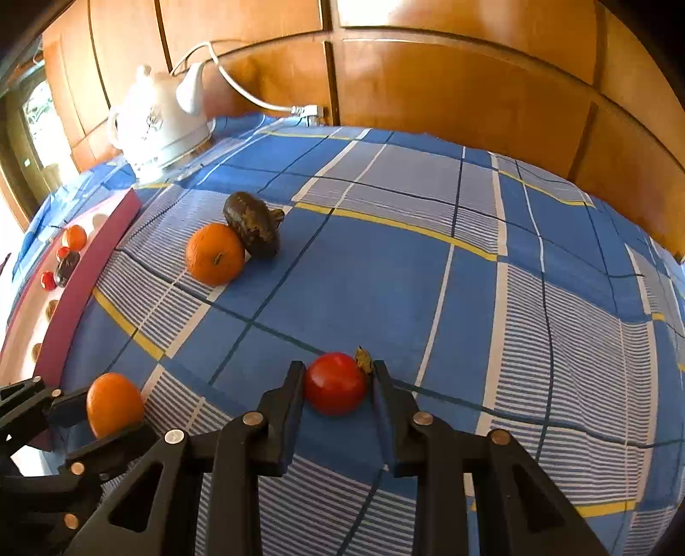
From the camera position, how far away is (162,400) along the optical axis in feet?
0.375

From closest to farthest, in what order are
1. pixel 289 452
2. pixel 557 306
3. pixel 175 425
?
pixel 289 452 < pixel 175 425 < pixel 557 306

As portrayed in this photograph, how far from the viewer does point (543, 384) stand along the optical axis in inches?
4.19

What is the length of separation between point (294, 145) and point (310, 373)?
0.294 meters

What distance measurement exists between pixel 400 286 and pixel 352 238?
0.168 feet

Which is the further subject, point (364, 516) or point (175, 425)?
point (175, 425)

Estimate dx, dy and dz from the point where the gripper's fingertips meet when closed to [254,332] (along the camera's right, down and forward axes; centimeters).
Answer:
(-4.7, -1.8, 1.1)

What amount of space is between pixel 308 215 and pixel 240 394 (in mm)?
141

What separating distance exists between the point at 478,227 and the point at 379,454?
0.573 ft

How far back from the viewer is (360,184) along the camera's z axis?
0.222 m

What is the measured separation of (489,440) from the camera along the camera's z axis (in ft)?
0.205

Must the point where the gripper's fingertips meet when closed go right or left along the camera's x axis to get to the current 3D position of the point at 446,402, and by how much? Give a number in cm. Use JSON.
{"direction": "right", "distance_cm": 5.1}

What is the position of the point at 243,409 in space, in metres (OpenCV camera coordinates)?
(-0.046, 0.054, 0.114)

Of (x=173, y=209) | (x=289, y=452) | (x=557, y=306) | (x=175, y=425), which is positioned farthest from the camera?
(x=173, y=209)

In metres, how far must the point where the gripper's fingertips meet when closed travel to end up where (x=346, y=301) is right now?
0.040

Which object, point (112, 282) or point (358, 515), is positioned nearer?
point (358, 515)

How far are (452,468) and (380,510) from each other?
55 mm

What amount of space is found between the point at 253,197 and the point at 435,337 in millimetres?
134

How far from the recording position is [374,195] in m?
0.209

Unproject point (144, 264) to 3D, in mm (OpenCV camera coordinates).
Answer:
(-162, -28, 177)

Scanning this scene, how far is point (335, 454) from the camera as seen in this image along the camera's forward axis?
0.330ft

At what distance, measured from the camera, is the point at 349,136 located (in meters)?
0.297

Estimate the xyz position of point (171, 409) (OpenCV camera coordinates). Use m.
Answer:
(-0.089, 0.060, 0.112)

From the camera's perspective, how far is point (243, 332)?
0.459 ft

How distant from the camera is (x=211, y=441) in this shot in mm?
68

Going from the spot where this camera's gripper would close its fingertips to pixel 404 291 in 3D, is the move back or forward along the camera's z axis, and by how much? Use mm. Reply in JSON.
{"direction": "forward", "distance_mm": 21}
